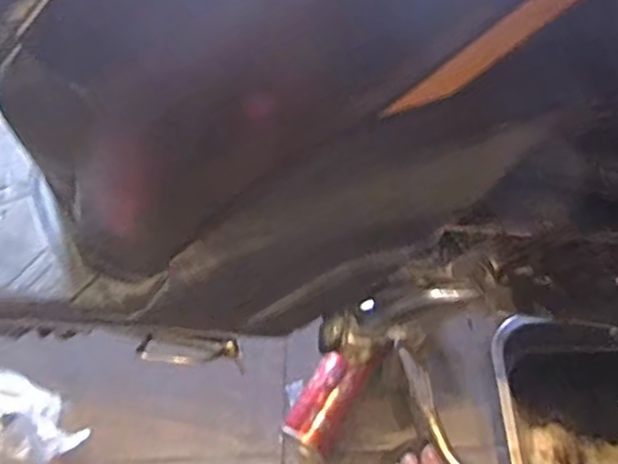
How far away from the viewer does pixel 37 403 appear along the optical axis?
0.871 meters

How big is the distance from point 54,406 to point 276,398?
28.5cm

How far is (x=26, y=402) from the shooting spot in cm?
87.3

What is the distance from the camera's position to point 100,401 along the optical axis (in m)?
0.879

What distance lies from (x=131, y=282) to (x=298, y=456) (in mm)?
379

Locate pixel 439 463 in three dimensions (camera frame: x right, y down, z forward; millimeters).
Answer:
(154, 264, 768)

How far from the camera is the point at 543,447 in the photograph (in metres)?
0.804

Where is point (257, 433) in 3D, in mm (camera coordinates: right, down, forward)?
(-63, 248, 842)

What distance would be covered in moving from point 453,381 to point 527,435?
11.0cm

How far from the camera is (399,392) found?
85.3cm

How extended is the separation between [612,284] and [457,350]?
0.253 metres

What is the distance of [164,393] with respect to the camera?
35.65 inches

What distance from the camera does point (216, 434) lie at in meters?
0.888

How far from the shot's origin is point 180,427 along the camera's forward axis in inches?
34.96

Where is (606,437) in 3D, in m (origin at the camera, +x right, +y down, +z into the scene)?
(0.375, 0.254, 0.813)

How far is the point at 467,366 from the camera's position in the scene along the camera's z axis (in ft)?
2.854

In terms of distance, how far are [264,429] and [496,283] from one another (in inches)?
14.58

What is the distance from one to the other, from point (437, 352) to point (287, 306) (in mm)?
455
